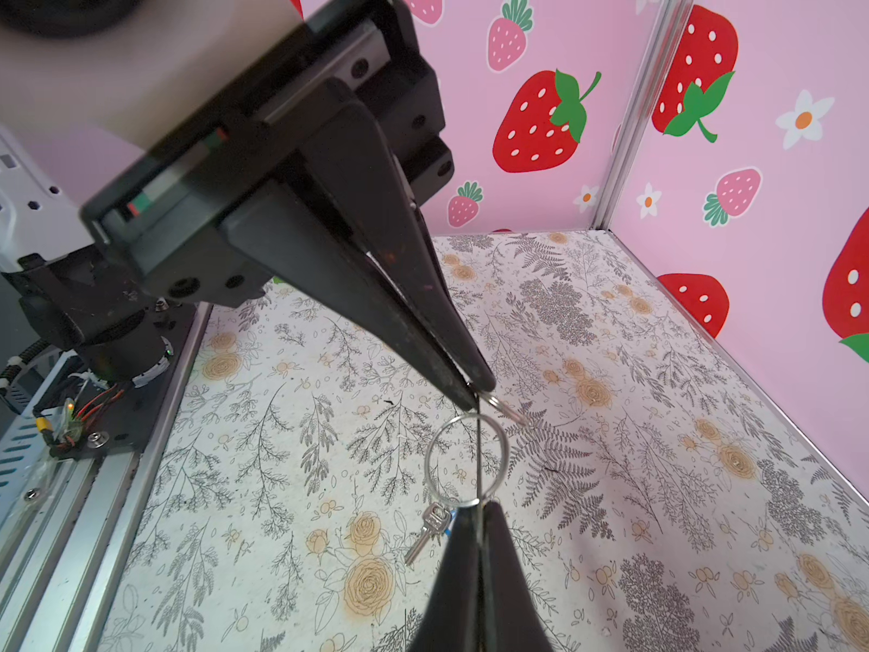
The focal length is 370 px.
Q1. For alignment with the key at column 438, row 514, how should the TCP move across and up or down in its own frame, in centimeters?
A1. You'd move 3.7 centimeters left and 22.0 centimeters down.

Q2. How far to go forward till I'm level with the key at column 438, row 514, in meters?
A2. 0.167 meters or so.

